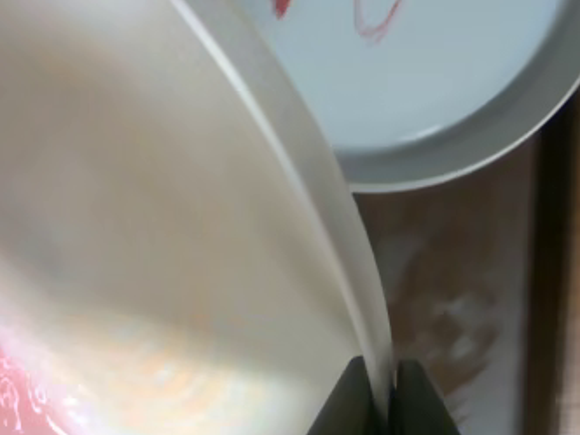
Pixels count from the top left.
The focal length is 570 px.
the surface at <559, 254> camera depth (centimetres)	21.8
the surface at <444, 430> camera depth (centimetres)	6.8
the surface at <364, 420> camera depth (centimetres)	7.3
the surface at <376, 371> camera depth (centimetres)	9.3
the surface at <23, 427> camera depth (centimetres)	14.7
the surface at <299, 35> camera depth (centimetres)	21.8
